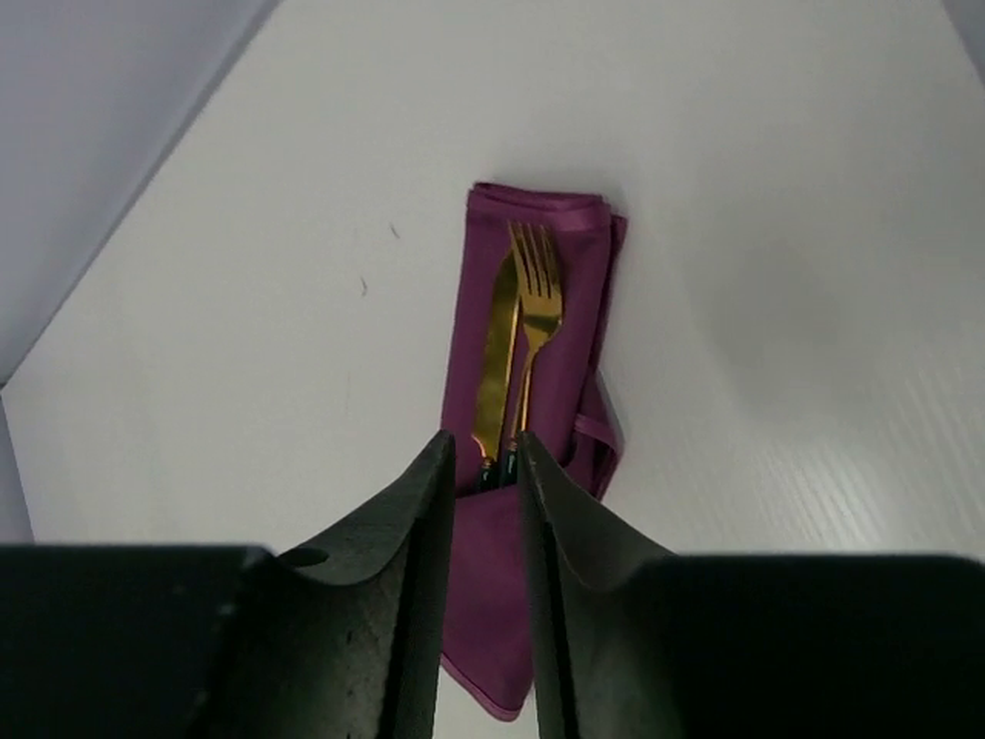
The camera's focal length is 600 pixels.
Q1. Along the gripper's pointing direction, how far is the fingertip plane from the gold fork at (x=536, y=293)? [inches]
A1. 4.7

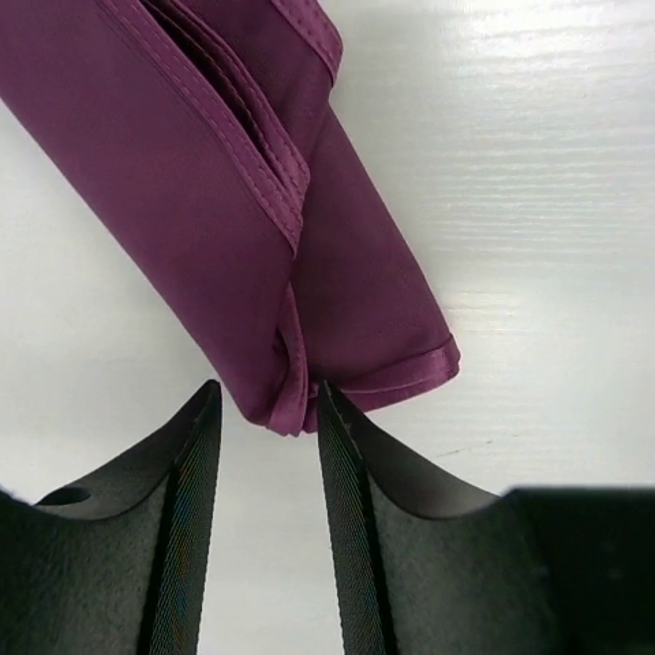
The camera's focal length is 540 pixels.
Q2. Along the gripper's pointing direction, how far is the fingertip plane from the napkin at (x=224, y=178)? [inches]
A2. 2.0

